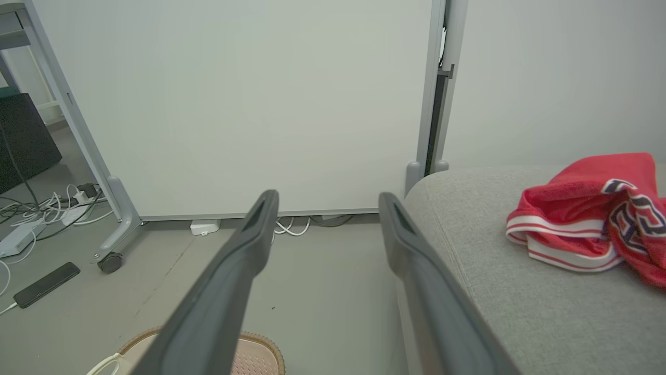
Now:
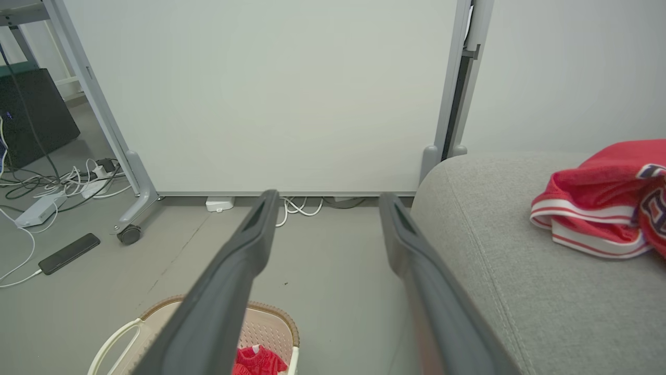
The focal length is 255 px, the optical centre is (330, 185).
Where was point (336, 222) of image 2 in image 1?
[324, 241]
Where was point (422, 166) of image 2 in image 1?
[406, 182]
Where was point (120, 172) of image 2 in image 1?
[102, 197]
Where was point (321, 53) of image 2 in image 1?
[302, 76]
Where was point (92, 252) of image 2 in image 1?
[71, 282]
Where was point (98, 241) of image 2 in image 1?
[77, 271]
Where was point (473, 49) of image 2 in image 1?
[448, 69]
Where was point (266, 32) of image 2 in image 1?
[247, 57]
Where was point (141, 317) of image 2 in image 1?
[120, 352]
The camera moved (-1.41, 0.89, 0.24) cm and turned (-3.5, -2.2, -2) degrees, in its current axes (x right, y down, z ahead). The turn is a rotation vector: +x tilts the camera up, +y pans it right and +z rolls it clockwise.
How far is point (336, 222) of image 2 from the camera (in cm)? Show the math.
Same point in image 1: (324, 241)
Lens distortion: small
Corrected for the turn = (324, 241) rotated by (3.5, 2.2, 2) degrees = (332, 225)
Shift in x = 332 − 336 = -4 px, too small to triangulate
Estimated depth ≈ 83.1 cm
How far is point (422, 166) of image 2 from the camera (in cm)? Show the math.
Same point in image 1: (406, 182)
Lens distortion: small
Corrected for the turn = (406, 182) rotated by (3.5, 2.2, 2) degrees = (417, 169)
Shift in x = 417 − 422 = -5 px, too small to triangulate
Estimated depth ≈ 76.2 cm
